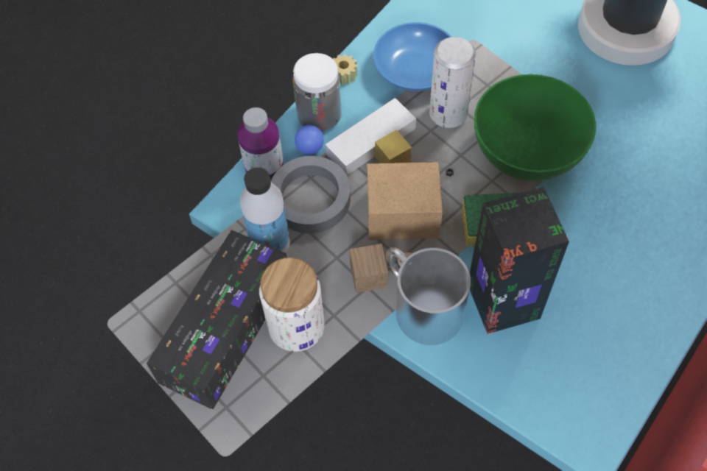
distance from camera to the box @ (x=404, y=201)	1.15 m
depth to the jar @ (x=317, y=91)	1.21 m
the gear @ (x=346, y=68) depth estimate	1.31 m
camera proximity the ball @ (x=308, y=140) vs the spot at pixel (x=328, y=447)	the ball @ (x=308, y=140)
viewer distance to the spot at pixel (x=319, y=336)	1.12 m
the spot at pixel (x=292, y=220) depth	1.19 m
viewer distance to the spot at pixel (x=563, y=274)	1.17 m
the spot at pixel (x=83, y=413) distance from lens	1.82 m
